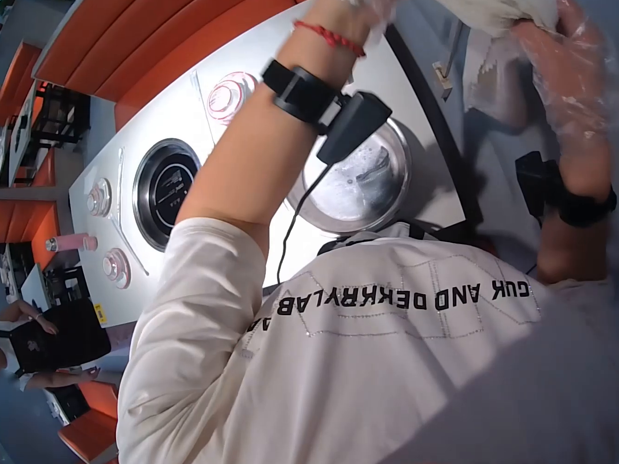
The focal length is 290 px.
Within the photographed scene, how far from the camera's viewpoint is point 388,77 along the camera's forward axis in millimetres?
611

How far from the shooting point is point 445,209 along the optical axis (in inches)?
23.43

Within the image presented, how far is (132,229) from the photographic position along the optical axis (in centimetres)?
93.8

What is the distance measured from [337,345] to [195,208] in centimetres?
16.6

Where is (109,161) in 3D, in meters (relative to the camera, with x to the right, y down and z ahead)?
(-0.855, -0.284, 0.964)

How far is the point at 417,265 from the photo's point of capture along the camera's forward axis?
0.215 meters

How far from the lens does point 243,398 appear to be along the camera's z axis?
0.141m

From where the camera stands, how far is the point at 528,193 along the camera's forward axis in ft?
0.718

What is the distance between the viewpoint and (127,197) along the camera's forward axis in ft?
3.060

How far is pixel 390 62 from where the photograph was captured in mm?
607

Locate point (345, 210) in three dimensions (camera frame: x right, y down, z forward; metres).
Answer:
(0.082, -0.049, 0.647)

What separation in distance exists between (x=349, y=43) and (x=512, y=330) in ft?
0.799

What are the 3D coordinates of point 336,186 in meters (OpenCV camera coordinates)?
(0.062, -0.104, 0.648)

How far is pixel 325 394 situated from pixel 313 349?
30 millimetres

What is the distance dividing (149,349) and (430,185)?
2.024 feet

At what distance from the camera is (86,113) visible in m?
2.292

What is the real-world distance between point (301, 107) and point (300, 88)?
1.5cm
